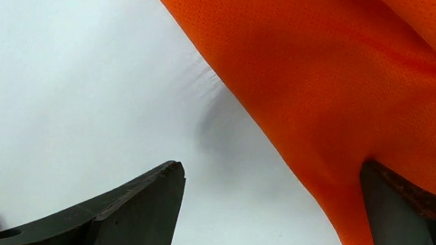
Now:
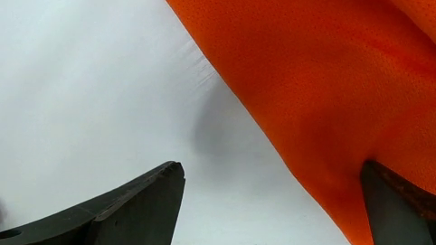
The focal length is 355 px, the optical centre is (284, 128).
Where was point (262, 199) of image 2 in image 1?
[264, 205]
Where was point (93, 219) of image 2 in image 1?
on the gripper
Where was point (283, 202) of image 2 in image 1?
[284, 209]
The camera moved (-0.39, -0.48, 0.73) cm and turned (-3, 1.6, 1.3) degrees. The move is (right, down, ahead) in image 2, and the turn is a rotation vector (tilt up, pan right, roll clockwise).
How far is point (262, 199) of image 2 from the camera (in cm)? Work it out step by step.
In image 1: (264, 205)
Lens distortion: small
Without the rotation = (264, 205) rotated by (3, -1.6, -1.3) degrees = (256, 186)
Parallax in y = 186 - 199 = -13 px
Pixels from centre = 186 - 128 = 58 px
Depth = (focal length * move down - pixels from centre * move ahead) / parallax = (355 * (-0.48) - 58 * 0.73) / (-13) = (-170.4 - 42.34) / (-13) = -212.74 / (-13) = 16.4 cm
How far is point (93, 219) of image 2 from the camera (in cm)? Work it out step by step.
In image 1: it moves with the camera, so can't triangulate
Depth ≈ 8.5 cm
